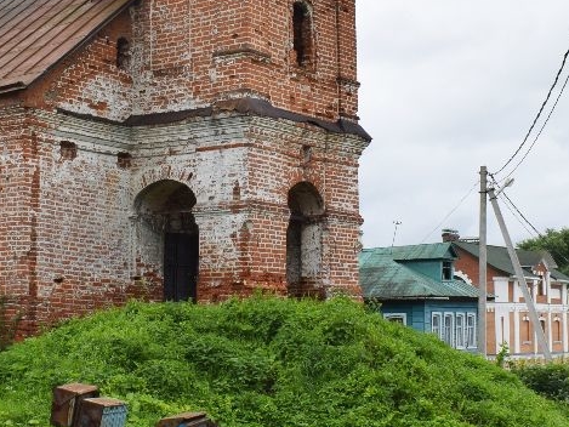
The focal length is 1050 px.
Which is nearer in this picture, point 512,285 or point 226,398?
point 226,398

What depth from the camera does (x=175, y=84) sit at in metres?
16.5

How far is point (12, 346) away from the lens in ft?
46.4

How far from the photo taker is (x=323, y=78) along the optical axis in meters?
17.6

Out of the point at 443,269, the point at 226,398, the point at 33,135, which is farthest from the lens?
the point at 443,269

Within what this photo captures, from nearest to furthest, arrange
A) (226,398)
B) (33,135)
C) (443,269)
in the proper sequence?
(226,398) < (33,135) < (443,269)

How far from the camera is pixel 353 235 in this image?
1784 centimetres

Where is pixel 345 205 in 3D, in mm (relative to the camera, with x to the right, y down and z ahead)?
(995, -132, 17691)

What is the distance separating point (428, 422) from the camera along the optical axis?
11.1 meters

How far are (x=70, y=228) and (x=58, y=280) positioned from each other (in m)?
0.83

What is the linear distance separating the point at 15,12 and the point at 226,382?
10384mm

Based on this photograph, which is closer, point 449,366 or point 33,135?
point 449,366

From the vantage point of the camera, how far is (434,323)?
128ft

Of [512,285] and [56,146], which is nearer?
[56,146]

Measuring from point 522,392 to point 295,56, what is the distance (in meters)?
6.81

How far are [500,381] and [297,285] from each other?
4.79m

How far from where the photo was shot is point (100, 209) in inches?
636

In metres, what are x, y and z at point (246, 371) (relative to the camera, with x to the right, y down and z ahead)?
(-0.44, 1.82, 12.01)

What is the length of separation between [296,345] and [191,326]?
5.06ft

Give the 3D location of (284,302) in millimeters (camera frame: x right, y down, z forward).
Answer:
(-13, 1166, 13747)

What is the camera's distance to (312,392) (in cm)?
1163

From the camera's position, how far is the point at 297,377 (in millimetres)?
11856

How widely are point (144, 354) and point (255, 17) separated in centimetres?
617
